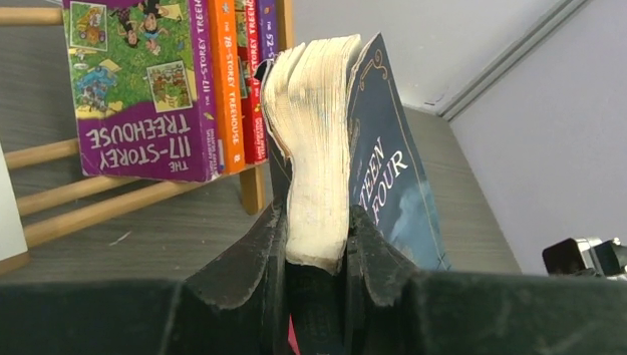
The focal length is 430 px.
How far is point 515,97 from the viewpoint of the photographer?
0.85 m

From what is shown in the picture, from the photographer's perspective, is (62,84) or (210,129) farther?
(62,84)

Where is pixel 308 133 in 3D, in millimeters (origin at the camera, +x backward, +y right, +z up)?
(-147, -2, 15)

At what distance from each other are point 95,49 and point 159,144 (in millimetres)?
99

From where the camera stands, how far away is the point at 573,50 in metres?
0.76

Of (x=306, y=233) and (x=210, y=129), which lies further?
(x=210, y=129)

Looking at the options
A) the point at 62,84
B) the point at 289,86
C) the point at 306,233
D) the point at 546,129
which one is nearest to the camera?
the point at 306,233

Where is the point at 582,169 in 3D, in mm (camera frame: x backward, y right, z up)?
(-727, 460, 13)

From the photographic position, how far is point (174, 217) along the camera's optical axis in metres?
0.47

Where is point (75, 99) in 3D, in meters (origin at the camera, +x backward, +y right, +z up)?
(-0.387, -0.212, 0.070)

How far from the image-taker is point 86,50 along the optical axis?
37.6 cm

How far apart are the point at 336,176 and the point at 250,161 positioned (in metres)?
0.28

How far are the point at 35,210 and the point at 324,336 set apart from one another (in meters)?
0.33

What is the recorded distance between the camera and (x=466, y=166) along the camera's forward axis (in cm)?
88.4

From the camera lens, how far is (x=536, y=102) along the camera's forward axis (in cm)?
81.1

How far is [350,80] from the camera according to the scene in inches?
6.60

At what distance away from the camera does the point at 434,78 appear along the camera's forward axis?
2.881 feet

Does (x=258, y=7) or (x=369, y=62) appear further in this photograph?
(x=258, y=7)

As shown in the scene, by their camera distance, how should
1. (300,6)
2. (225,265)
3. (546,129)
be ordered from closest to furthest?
(225,265) → (300,6) → (546,129)

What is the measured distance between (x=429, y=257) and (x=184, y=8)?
0.26 m

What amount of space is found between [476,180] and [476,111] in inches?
6.09

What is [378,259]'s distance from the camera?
0.10m

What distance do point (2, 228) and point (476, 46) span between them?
81.3 centimetres
